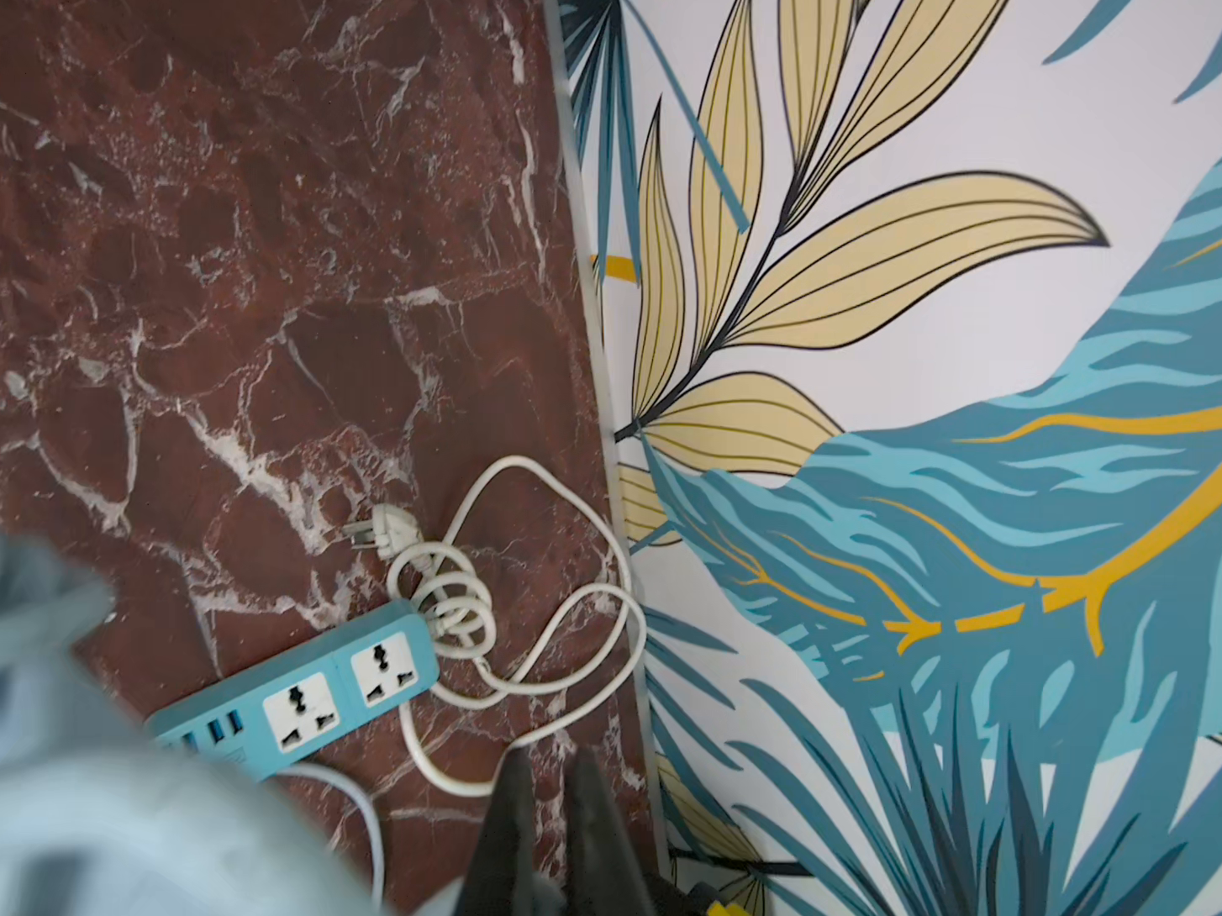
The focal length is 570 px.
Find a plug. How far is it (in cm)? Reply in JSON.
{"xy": [387, 532], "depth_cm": 37.4}
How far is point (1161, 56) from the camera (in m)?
0.263
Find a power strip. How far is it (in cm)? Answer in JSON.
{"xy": [270, 714], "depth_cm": 32.2}
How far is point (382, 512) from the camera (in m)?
0.375
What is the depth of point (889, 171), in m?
0.353
